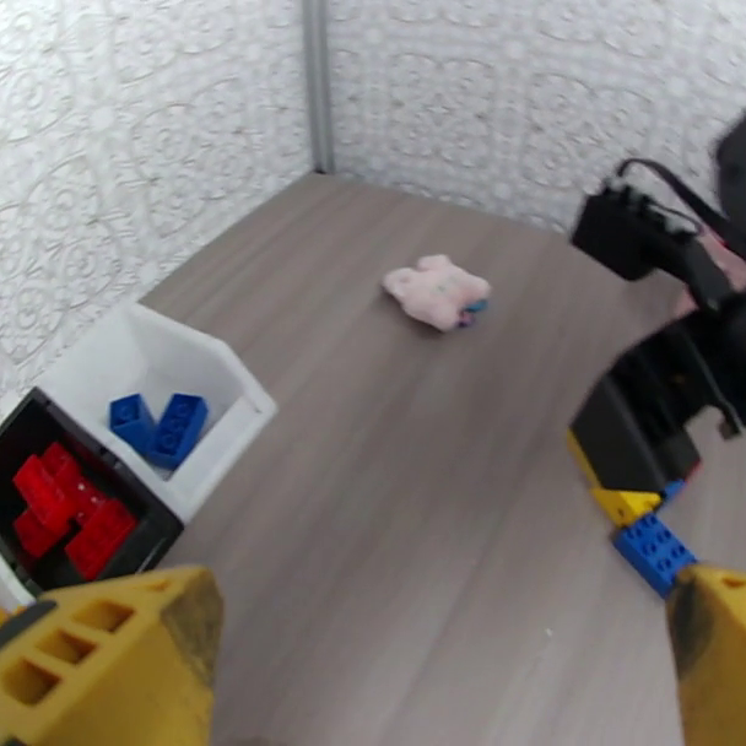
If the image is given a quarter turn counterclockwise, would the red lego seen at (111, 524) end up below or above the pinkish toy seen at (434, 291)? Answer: below
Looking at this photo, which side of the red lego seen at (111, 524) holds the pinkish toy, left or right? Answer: right
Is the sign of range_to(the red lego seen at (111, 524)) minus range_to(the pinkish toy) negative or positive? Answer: negative
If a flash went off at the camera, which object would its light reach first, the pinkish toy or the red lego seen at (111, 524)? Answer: the red lego
